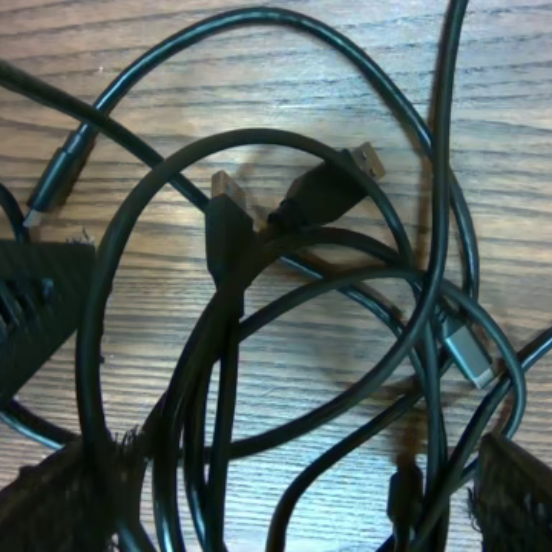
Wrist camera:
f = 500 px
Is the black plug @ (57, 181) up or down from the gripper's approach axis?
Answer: Move the gripper up.
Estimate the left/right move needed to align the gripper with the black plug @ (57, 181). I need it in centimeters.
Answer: Probably 8.8 centimeters to the left.
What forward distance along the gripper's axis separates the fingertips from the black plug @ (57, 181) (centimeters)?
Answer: Still 9.8 centimeters.
